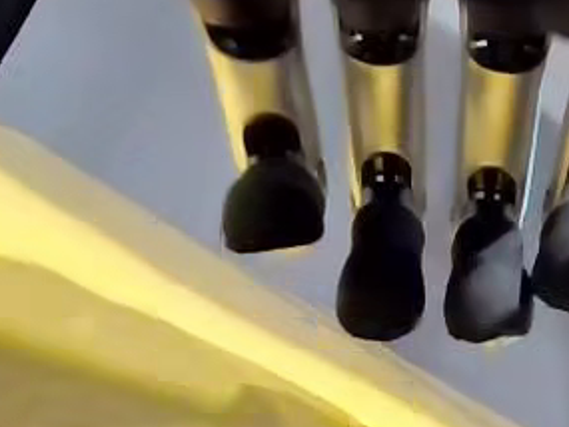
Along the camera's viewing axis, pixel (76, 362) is 8.9 centimetres out.
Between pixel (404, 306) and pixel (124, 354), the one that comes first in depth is pixel (124, 354).
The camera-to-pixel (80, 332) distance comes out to 9.9 centimetres.
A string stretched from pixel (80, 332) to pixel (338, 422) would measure 4.2 centimetres.
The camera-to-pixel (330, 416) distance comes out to 10.6 centimetres.
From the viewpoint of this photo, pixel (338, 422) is 10.5 centimetres away.
